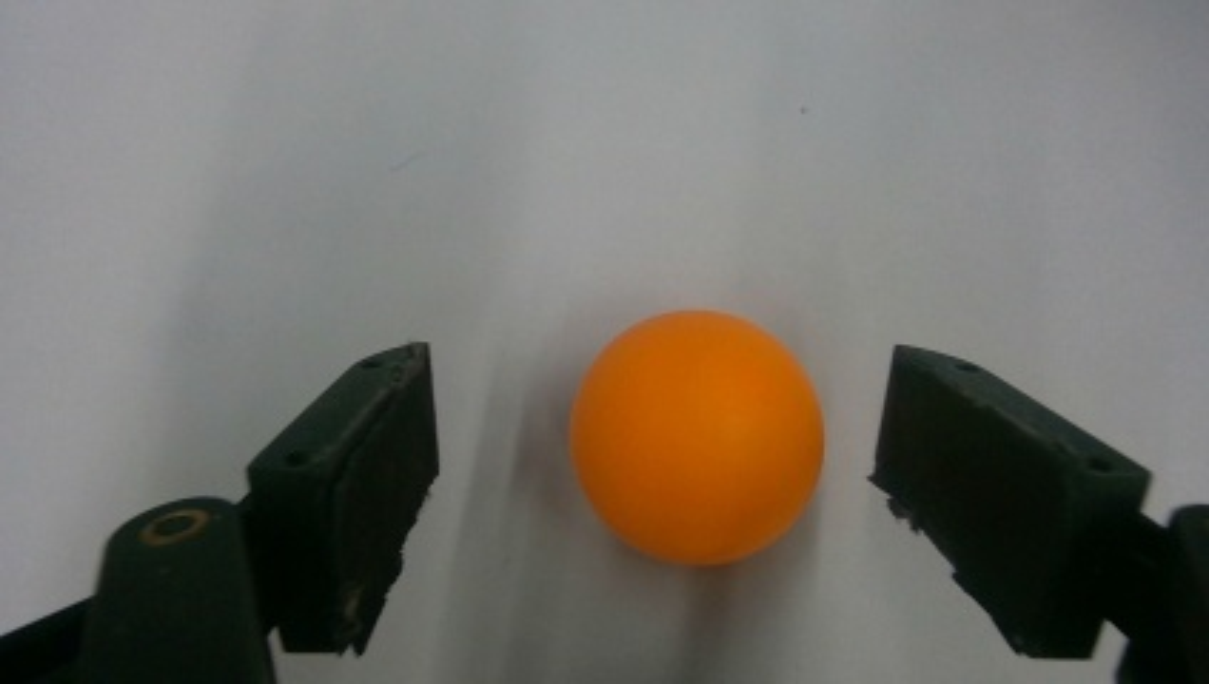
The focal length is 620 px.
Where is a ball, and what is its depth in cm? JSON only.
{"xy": [700, 434], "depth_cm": 8.5}
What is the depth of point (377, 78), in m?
0.140
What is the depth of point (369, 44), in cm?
14.1
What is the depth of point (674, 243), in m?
0.131
